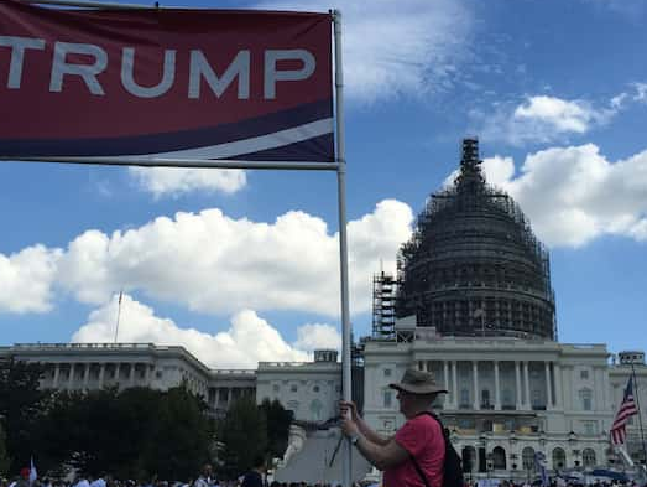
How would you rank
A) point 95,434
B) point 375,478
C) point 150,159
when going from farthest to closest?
point 375,478 → point 95,434 → point 150,159

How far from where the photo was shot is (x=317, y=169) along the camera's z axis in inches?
379

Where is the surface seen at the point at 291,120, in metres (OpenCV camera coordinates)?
(-0.35, -1.33, 9.82)

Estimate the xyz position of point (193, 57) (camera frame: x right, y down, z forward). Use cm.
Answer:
(-144, -206, 1002)

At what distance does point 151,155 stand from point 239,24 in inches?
70.4

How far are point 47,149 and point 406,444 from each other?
5097 millimetres

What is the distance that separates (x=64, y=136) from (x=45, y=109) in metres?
0.37

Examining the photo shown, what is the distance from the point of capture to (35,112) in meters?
9.60

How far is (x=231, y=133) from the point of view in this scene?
32.1ft

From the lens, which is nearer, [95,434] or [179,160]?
[179,160]

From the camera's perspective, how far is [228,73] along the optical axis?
9998mm

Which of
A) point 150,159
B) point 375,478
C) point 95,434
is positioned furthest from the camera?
point 375,478

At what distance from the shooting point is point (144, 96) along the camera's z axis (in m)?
9.85

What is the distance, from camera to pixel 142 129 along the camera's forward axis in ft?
31.9

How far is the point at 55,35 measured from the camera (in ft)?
32.2

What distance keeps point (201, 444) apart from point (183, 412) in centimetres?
289

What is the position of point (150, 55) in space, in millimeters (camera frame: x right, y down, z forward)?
(-1907, -2074, 9970)

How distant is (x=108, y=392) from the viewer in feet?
220

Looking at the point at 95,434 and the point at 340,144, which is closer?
the point at 340,144

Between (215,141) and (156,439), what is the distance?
60357 millimetres

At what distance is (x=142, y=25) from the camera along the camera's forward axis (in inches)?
392

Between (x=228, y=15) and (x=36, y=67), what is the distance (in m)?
2.13

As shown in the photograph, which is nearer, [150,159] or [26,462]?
[150,159]
